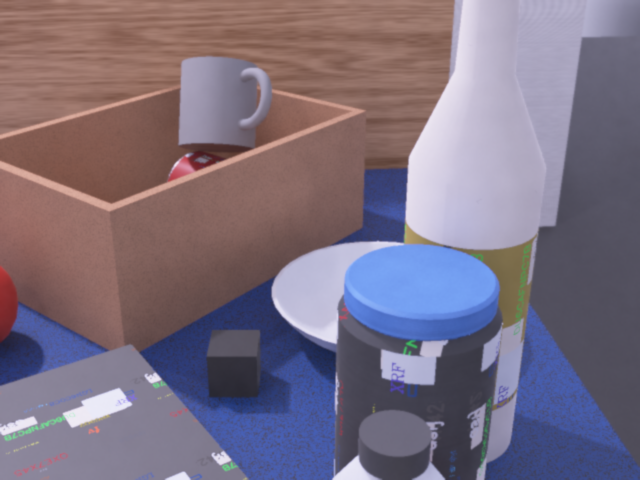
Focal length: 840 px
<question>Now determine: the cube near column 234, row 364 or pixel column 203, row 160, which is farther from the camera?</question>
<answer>Pixel column 203, row 160.</answer>
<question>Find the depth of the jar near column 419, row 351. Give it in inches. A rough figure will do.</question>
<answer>15 inches.</answer>
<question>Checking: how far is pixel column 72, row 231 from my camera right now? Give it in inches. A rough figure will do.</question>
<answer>24 inches.</answer>
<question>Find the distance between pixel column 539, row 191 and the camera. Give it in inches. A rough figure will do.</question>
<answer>18 inches.</answer>
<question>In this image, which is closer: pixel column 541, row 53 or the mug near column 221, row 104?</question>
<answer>The mug near column 221, row 104.</answer>
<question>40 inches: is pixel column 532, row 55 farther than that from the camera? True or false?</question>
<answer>True.</answer>
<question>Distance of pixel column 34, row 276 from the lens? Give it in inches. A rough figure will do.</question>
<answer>26 inches.</answer>
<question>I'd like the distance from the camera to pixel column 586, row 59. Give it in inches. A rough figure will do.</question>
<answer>181 inches.</answer>
